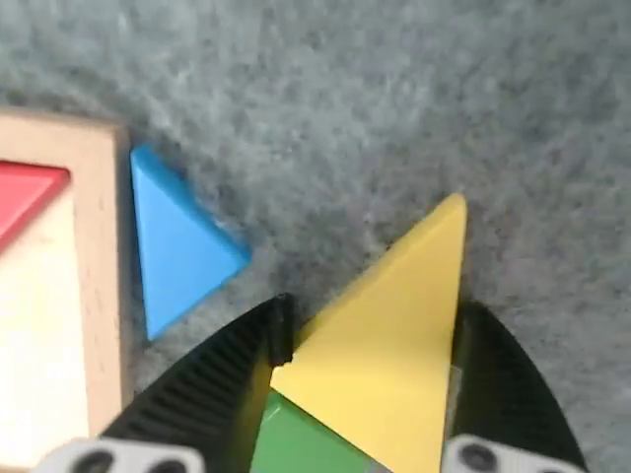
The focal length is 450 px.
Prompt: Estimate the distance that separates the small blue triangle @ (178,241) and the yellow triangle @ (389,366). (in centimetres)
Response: Estimated: 6.2 centimetres.

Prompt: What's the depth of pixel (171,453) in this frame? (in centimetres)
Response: The depth is 7.1 centimetres.

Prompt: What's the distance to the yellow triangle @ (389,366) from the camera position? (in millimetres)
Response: About 117 millimetres from the camera.

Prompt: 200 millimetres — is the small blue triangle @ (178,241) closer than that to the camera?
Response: Yep.

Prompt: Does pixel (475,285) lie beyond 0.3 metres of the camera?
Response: Nope.

